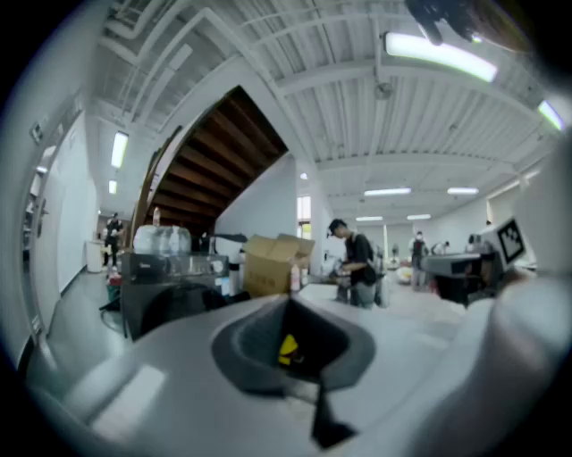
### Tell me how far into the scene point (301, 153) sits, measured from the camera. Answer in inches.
75 inches.

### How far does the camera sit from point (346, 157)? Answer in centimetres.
226 centimetres.

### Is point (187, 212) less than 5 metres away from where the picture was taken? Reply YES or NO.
YES.

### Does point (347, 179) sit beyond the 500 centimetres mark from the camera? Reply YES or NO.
NO.

